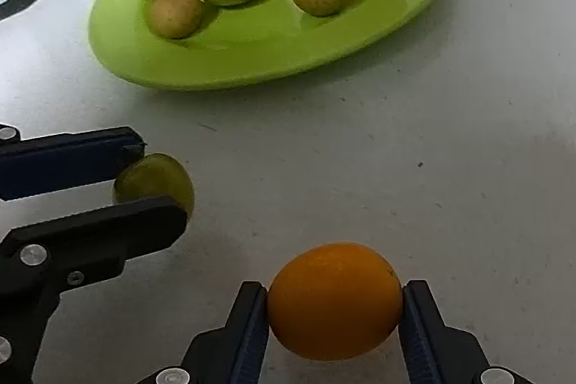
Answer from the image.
Q: To pick up the orange at pixel <336, 297>, how wide is it across in meters? Return JSON.
A: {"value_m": 0.034}
Q: Check which of the orange at pixel <336, 297> and the lime green plate at pixel <259, 41> is farther from the camera. Return JSON.
A: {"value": "lime green plate"}
Q: Compute the norm of the vector from the orange at pixel <336, 297> to the lime green plate at pixel <259, 41>. I need it in meters. Return JSON.
A: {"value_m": 0.144}
